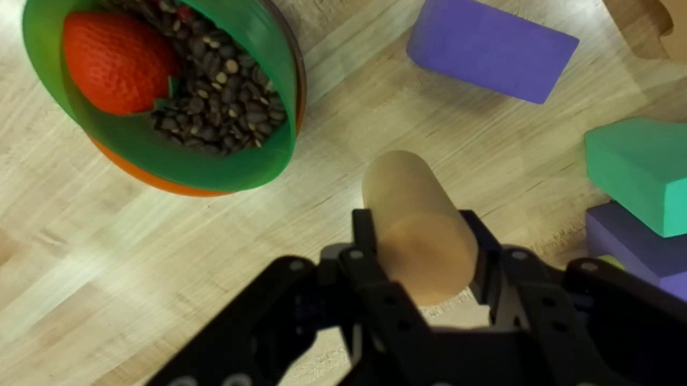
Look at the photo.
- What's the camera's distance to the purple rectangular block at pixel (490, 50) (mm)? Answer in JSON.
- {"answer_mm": 203}
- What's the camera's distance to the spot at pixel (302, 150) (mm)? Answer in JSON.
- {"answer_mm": 273}
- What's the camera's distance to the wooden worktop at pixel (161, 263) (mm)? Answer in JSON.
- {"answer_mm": 321}
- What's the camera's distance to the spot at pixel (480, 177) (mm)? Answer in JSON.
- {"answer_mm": 281}
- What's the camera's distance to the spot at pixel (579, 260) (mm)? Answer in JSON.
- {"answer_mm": 123}
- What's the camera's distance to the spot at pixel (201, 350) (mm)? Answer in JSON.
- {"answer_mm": 84}
